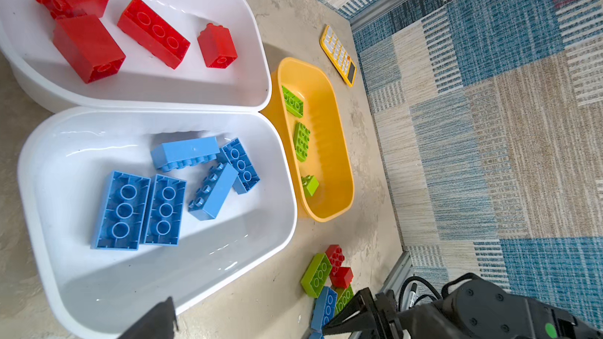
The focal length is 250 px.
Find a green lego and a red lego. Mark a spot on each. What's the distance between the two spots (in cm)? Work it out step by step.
Green lego: at (315, 278), depth ≈ 41.1 cm
Red lego: at (85, 44), depth ≈ 21.1 cm
Offset across the image ≈ 33.7 cm
Depth offset = 41.1 − 21.1 = 20.0 cm
Total distance = √(offset across the image² + depth offset²) = √(33.7² + 20.0²) = 39.2 cm
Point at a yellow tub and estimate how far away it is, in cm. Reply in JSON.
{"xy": [297, 75], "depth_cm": 43.8}
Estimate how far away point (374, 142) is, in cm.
76.5
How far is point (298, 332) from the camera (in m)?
0.39
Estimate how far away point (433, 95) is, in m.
0.72
